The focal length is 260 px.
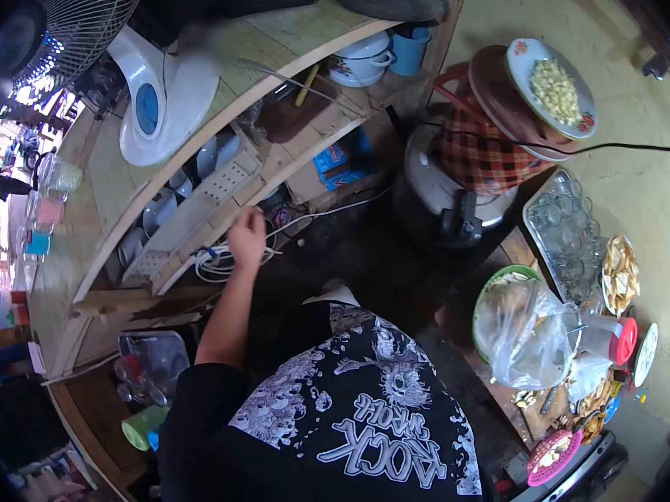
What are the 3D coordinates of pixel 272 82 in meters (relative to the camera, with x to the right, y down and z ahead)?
(-0.108, -0.292, 0.367)

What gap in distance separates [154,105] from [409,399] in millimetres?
586

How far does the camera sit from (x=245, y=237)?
47.3 centimetres

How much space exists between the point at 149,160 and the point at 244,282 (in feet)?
0.961

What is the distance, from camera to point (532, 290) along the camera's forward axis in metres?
0.445

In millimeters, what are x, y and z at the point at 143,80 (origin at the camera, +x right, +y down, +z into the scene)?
(-355, -318, 295)

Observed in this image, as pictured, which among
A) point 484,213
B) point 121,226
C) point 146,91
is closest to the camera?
point 146,91

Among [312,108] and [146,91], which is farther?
[312,108]

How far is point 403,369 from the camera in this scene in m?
0.283

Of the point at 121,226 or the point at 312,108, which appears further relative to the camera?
the point at 312,108

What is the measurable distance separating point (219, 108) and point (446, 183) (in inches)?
22.40

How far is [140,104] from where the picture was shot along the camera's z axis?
0.312m

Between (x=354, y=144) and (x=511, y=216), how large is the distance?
0.675 metres

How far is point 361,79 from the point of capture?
0.625 m

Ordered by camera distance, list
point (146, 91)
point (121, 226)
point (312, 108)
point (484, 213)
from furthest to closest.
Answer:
point (312, 108) > point (484, 213) > point (121, 226) > point (146, 91)

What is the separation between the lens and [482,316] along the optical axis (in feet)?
1.594

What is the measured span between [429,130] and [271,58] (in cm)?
51.0

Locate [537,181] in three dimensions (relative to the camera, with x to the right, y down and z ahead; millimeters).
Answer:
(595, -207, 565)

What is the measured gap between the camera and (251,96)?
0.367 metres

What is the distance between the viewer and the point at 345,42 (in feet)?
1.227

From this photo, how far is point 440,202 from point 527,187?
293 millimetres

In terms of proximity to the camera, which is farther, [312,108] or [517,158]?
[312,108]

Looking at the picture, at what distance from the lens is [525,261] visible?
557 mm
